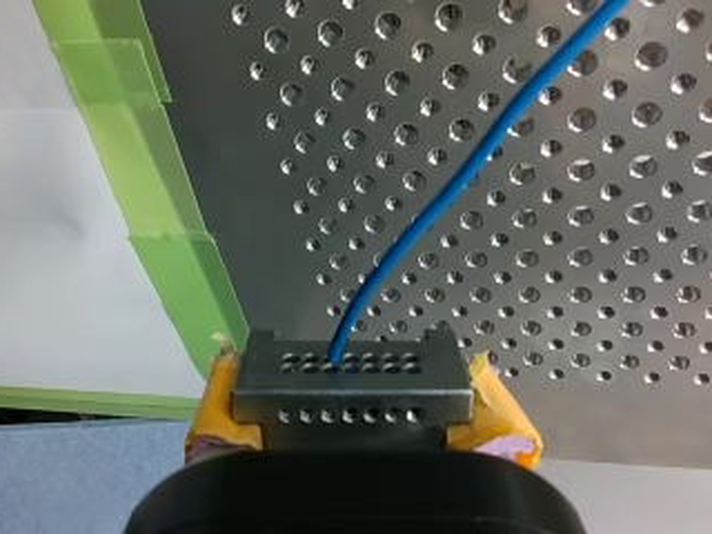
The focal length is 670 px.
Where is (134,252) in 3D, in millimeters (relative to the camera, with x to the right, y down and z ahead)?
(-110, -7, 332)

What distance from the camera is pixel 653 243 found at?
0.265 metres

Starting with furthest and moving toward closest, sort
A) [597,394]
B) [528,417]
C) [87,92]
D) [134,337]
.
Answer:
[134,337], [528,417], [597,394], [87,92]

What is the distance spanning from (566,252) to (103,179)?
0.672 ft

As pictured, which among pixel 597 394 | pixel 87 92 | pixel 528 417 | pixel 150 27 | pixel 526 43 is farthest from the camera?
pixel 528 417

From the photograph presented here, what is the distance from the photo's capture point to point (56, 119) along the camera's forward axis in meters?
0.287

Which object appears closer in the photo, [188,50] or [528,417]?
[188,50]

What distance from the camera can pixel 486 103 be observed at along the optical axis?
24.5 centimetres

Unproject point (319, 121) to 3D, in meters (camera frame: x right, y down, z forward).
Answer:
(-0.014, -0.056, 0.260)

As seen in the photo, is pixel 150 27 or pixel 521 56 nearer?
pixel 521 56

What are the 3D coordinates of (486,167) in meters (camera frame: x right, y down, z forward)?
(0.050, -0.038, 0.258)

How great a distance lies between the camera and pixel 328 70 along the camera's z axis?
244 mm

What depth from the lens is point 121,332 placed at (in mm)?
380

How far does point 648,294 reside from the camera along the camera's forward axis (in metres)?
0.281

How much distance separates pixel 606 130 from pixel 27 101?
0.763 ft

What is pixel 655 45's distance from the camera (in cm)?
21.7

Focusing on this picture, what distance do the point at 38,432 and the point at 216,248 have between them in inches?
9.38

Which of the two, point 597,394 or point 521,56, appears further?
point 597,394

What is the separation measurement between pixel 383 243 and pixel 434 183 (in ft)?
0.128

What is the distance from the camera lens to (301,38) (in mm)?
238

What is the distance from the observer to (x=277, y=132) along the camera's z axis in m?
0.266

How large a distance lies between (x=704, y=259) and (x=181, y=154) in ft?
0.704

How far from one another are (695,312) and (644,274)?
0.095ft
